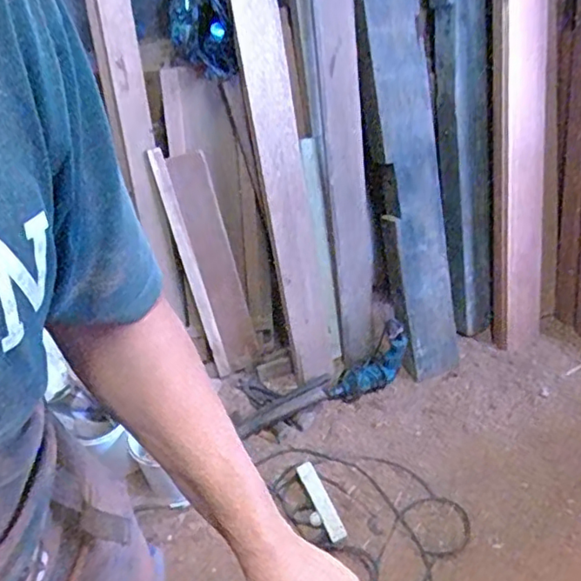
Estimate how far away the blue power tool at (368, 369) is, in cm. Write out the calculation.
Edge pixels: (400, 321), (332, 399)
Real span across the view ≈ 28.8 cm
Apparent span = √((400 - 332)² + (399 - 321)²) = 103 px
Focal length ≈ 580 px
Distance from the camera = focal length · real span / apparent span = 580 · 28.8 / 103 = 162.2 cm
